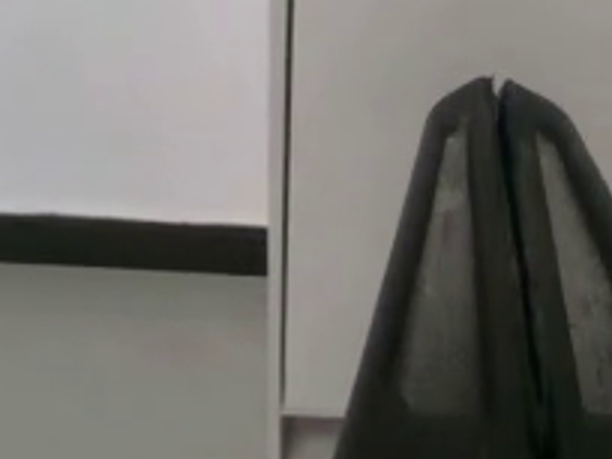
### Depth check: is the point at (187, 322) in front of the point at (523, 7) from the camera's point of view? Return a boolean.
False

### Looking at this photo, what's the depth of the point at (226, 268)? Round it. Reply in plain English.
The depth is 110 centimetres.

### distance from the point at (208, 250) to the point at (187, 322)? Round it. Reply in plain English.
8 centimetres or so.

